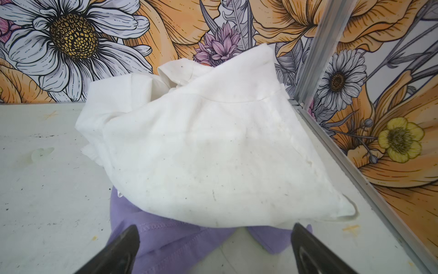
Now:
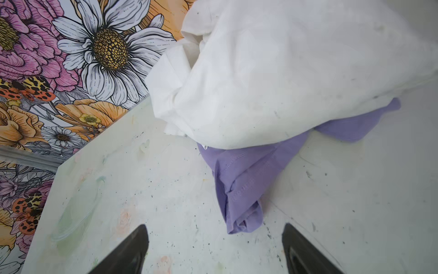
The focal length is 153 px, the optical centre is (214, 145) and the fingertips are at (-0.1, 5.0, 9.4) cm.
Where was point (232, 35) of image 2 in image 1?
[200, 99]
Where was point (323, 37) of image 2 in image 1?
[272, 146]
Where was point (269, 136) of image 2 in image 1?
[198, 216]
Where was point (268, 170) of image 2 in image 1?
[181, 259]
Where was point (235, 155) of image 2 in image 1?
[151, 223]
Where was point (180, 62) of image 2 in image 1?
[141, 91]
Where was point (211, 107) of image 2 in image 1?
[148, 152]
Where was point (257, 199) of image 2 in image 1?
out of view
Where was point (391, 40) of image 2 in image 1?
[315, 176]
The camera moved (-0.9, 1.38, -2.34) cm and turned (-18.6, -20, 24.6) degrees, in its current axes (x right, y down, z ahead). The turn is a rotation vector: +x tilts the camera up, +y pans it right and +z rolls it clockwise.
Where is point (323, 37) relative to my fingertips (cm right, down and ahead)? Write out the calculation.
Same point in image 1: (272, 146)
Lens distortion: small
With the camera's turn undone = (272, 146) rotated by (18.6, 20, -24.6) degrees = (334, 42)
Parallax in x = 334 − 323 = 11 px
Pixels from centre = 334 − 214 = 120 px
Depth = (focal length × move right − pixels from centre × move ahead) / parallax = (153 × (-0.9) − 120 × (-2.34)) / 11 = (-137.7 − (-280.8)) / 11 = 143.1 / 11 = 13.0 cm
Right of the camera ≈ 9.2 cm
Down from the camera ≈ -8.6 cm
Offset = (right, down, depth) − fingertips = (9.2, -8.6, 13.0) − (-0.1, 5.0, 9.4) = (9.3, -13.6, 3.6) cm
If I closed now, would that point be between the fingertips? no
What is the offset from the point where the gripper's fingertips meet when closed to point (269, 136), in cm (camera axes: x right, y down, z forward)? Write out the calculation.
Same point in image 1: (198, 216)
Lens distortion: small, but non-square pixels can throw off triangulation
Depth ≈ 16.6 cm
Right of the camera = (x − centre x) × depth / focal length = (269 − 214) × 16.6 / 153 = 6.0 cm
Down from the camera = (y − centre y) × depth / focal length = (136 − 145) × 16.6 / 153 = -1.0 cm
Offset = (right, down, depth) − fingertips = (6.0, -1.0, 16.6) − (-0.1, 5.0, 9.4) = (6.1, -6.0, 7.2) cm
If I closed now, would that point be between the fingertips? no
